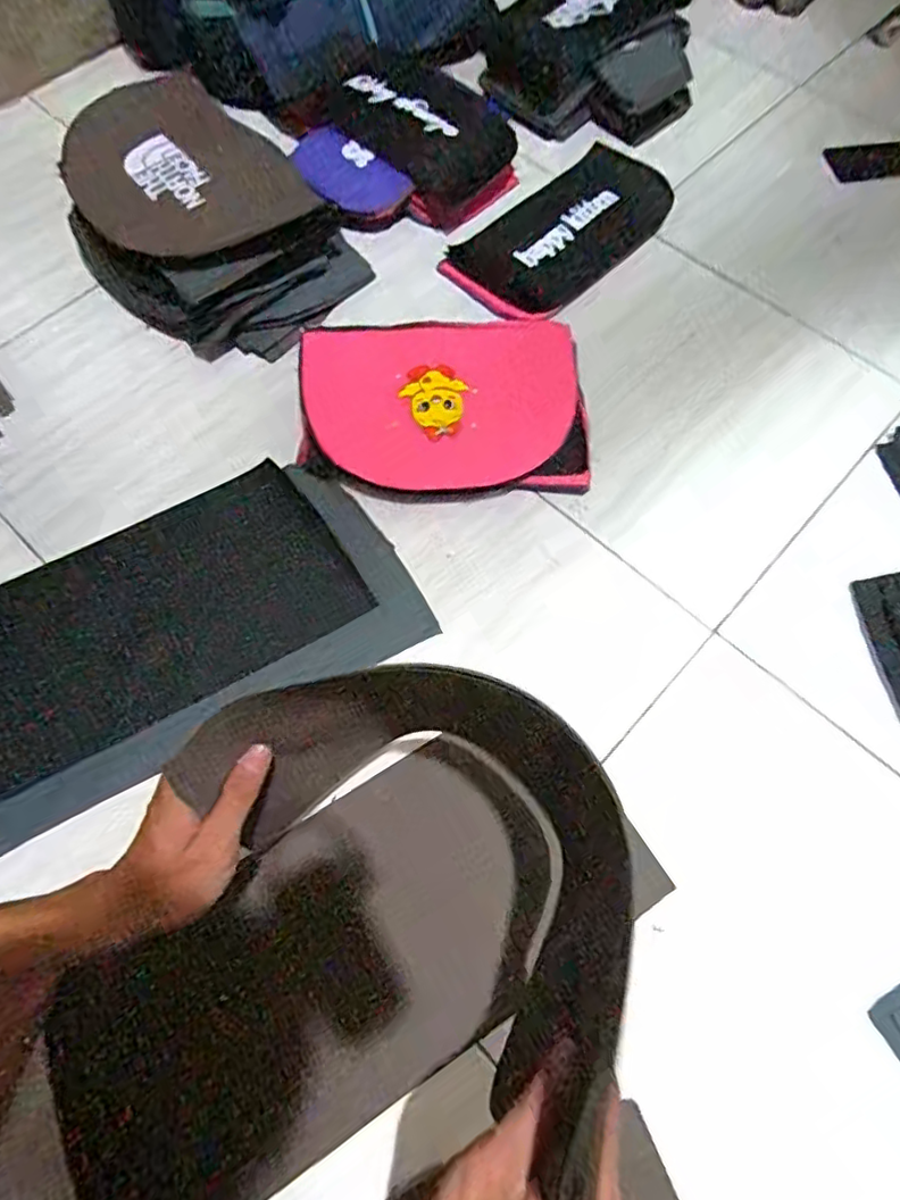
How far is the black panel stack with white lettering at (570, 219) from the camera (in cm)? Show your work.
Edge pixels: (472, 299), (656, 169)
Real span ≈ 28.5 cm
Apparent span = √((656 - 472)² + (299 - 169)²) = 225 px
Focal length ≈ 660 px
Depth = focal length × real span / apparent span = 660 × 28.5 / 225 = 83.6 cm
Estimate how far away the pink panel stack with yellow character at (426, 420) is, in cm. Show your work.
Edge pixels: (300, 413), (585, 407)
Real span ≈ 30.5 cm
Apparent span = √((585 - 300)² + (413 - 407)²) = 285 px
Depth = focal length × real span / apparent span = 660 × 30.5 / 285 = 70.6 cm
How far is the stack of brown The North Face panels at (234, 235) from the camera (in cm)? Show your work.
Edge pixels: (90, 104), (293, 346)
Real span ≈ 37.3 cm
Apparent span = √((293 - 90)² + (346 - 104)²) = 316 px
Depth = focal length × real span / apparent span = 660 × 37.3 / 316 = 77.9 cm
